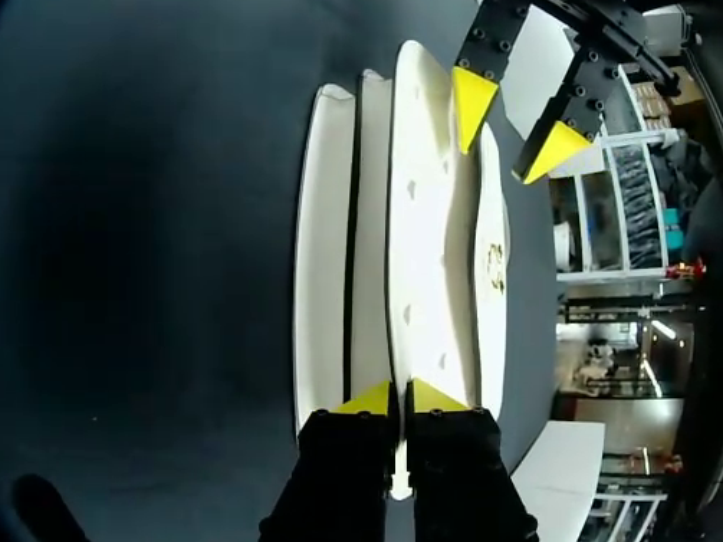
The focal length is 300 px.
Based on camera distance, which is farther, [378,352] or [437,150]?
[437,150]

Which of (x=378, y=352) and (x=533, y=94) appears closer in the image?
(x=378, y=352)

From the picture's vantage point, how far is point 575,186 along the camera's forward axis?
2.11 metres

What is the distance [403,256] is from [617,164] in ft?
9.28

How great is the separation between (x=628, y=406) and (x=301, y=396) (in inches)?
144.04

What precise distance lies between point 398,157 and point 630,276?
2376 mm

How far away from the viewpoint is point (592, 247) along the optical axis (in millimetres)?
1959

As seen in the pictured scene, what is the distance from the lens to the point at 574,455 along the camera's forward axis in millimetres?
368

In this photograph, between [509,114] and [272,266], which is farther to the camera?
[509,114]

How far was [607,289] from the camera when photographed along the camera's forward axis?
192.9 cm

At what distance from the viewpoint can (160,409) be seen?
8.8cm

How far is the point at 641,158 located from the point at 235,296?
2930 mm

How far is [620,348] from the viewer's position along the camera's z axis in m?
2.45

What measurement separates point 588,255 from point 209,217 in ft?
8.57

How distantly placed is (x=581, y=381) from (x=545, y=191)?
3.46 meters

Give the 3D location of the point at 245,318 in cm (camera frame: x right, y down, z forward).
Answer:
(-4.9, 2.0, 11.9)

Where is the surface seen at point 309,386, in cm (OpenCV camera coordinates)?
(-2.5, 5.4, 13.4)

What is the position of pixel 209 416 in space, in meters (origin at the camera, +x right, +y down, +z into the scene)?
(-0.063, 0.058, 0.102)

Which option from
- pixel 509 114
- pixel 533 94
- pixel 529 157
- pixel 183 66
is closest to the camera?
pixel 183 66

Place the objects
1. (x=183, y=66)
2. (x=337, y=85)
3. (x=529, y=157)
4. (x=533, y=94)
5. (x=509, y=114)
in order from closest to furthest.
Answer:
1. (x=183, y=66)
2. (x=529, y=157)
3. (x=337, y=85)
4. (x=533, y=94)
5. (x=509, y=114)

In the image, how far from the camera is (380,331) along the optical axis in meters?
0.11

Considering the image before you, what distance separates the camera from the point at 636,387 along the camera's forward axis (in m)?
2.12

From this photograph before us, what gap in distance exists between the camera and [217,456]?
101mm
